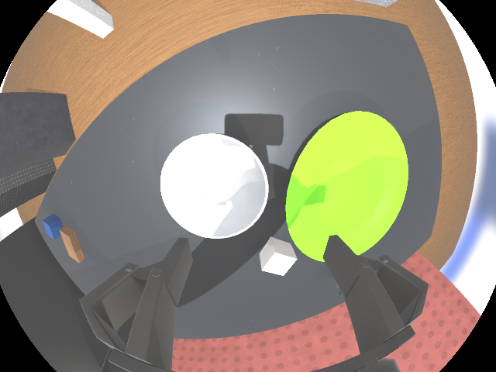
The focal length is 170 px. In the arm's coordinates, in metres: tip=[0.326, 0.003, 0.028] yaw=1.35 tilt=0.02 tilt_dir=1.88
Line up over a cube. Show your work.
Cube: pixel (277, 256)
Spot straight below the gripper: (251, 192)
Offset right in the picture ≈ 0.032 m
Offset up in the picture ≈ -0.074 m
Picture right, in the arm's axes = (cos(yaw), sin(yaw)) = (cos(1.35), sin(1.35)) = (0.219, 0.976)
Picture up, in the arm's axes = (-sin(yaw), cos(yaw)) = (-0.976, 0.219)
Move = offset right * picture right + offset up * picture up = 0.032 * (0.219, 0.976) + (-0.074) * (-0.976, 0.219) = (0.079, 0.015) m
Goal = tip + move = (0.326, 0.003) + (0.079, 0.015) = (0.405, 0.018) m
Distance to move = sqrt(0.079^2 + 0.015^2) = 0.080 m
Lined up to begin with (within 0.02 m)? 0.080 >= 0.02, so no
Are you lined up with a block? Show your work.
Block: pixel (72, 243)
Spot straight below the gripper: (251, 192)
Offset right in the picture ≈ -0.378 m
Offset up in the picture ≈ -0.119 m
Picture right, in the arm's axes = (cos(yaw), sin(yaw)) = (cos(1.35), sin(1.35)) = (0.219, 0.976)
Picture up, in the arm's axes = (-sin(yaw), cos(yaw)) = (-0.976, 0.219)
Move = offset right * picture right + offset up * picture up = -0.378 * (0.219, 0.976) + (-0.119) * (-0.976, 0.219) = (0.033, -0.395) m
Goal = tip + move = (0.326, 0.003) + (0.033, -0.395) = (0.359, -0.392) m
Distance to move = sqrt(0.033^2 + (-0.395)^2) = 0.396 m
Lined up (within 0.02 m)? 0.396 >= 0.02, so no
